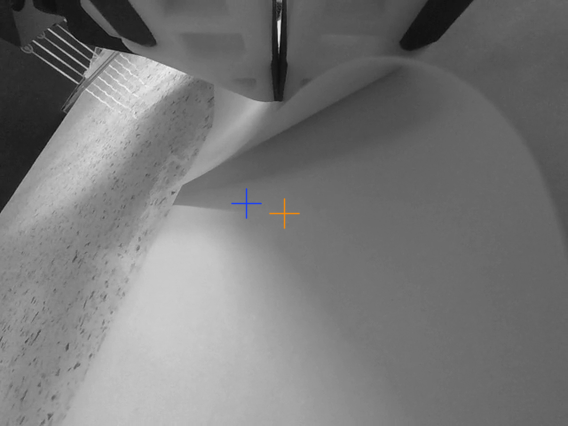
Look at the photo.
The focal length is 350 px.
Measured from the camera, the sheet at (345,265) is 5.4 cm away.
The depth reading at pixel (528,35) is 5.3 cm.
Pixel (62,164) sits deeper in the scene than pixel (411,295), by 25.2 cm.
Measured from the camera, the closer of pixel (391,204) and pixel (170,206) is pixel (391,204).
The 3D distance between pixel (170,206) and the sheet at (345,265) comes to 7.0 cm.
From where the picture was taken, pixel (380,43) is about 6.2 cm away.
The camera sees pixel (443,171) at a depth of 5.1 cm.
